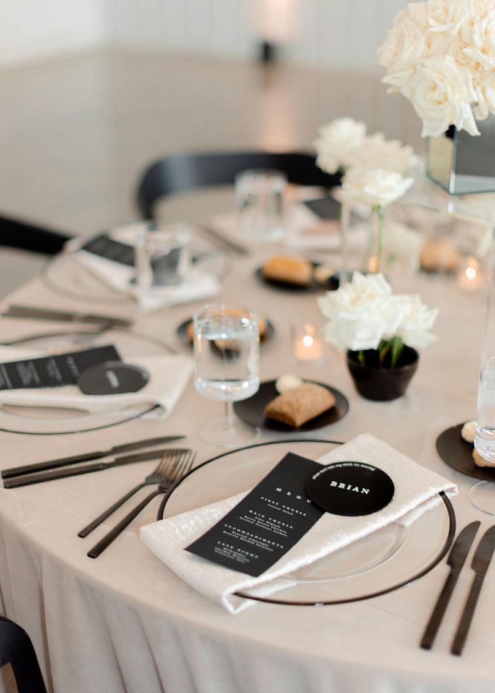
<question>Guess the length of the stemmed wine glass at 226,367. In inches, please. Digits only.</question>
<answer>7.1</answer>
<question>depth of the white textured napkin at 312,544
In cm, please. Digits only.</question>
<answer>120.2</answer>
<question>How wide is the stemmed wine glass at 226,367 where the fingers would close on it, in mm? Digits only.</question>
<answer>79</answer>
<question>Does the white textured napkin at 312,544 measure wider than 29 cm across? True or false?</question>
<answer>false</answer>
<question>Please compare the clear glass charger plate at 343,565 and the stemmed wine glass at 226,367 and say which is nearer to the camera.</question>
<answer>clear glass charger plate</answer>
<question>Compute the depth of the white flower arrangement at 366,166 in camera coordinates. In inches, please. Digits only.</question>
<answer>65.7</answer>
